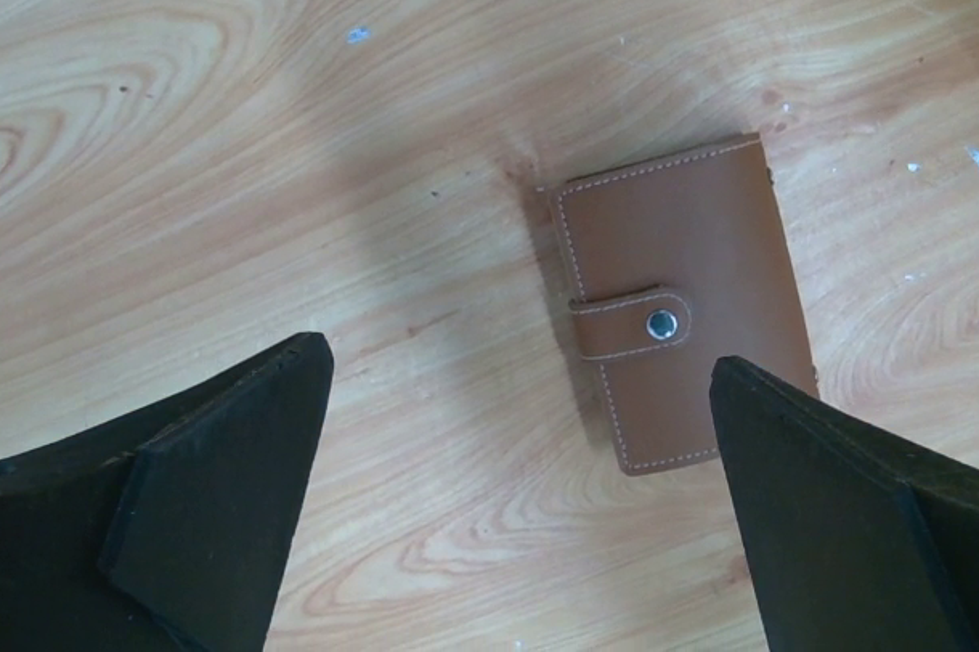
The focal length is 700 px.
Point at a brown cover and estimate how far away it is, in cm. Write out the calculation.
Pixel: (666, 222)
Opposite edges: (577, 334), (793, 280)
Apparent span = √((793 − 577)² + (334 − 280)²) = 223 px
Actual span ≈ 7.6 cm
Depth = focal length × actual span ÷ apparent span = 700 × 7.6 ÷ 223 = 23.9 cm
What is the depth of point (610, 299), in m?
0.230
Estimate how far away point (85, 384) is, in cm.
25.9
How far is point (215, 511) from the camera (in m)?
0.102
